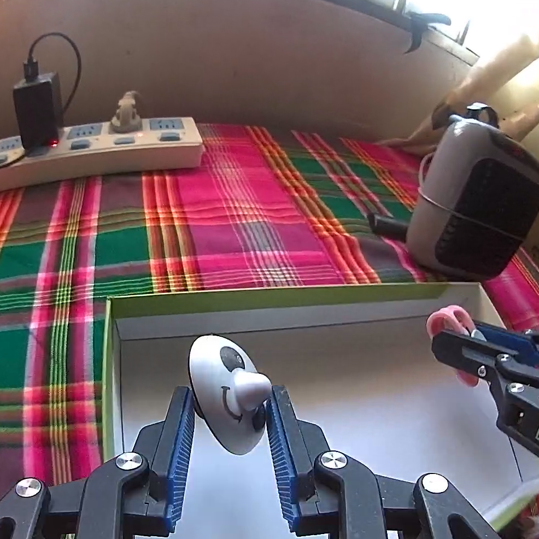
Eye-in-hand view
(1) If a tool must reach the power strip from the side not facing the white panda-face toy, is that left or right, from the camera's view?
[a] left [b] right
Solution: a
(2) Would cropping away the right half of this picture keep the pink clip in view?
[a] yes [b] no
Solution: b
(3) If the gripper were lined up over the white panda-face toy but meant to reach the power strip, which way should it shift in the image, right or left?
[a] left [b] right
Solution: a
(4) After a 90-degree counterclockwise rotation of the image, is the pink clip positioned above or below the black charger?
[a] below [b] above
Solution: b
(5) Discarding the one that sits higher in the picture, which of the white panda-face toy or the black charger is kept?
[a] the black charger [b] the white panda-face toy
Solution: b
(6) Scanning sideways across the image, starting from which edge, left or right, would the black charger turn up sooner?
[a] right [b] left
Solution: b
